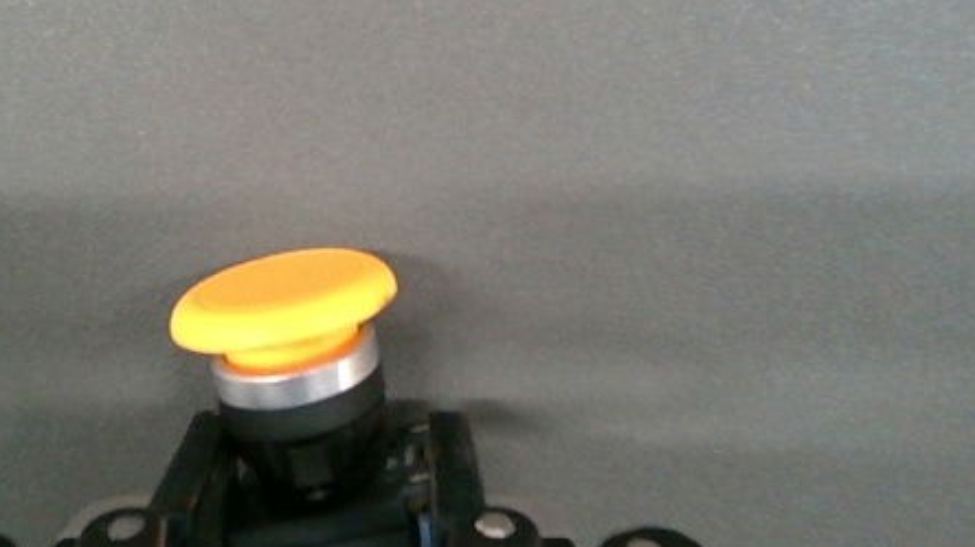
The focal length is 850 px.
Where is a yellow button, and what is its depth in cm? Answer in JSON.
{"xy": [282, 313], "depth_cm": 14.1}
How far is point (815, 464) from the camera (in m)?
0.168
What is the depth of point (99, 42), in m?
0.162
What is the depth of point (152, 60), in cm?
16.2
